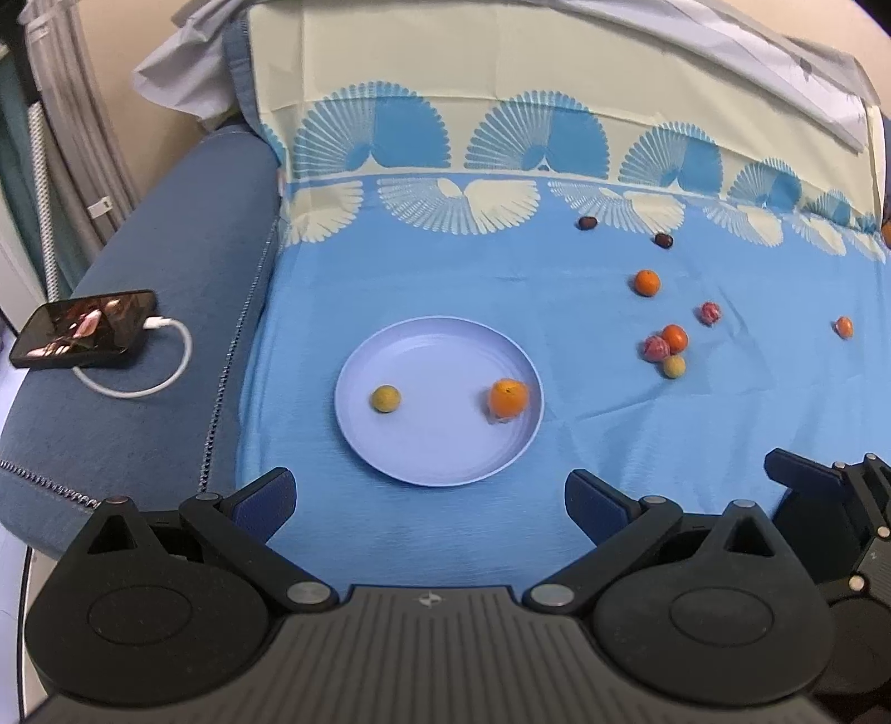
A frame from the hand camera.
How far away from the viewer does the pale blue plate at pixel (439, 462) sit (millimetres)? 366mm
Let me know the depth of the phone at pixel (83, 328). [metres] 0.251m
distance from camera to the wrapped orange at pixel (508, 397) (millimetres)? 375mm
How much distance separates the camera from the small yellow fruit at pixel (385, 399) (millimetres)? 391mm
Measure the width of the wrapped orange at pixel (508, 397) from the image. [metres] 0.040m
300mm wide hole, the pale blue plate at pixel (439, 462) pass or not yes
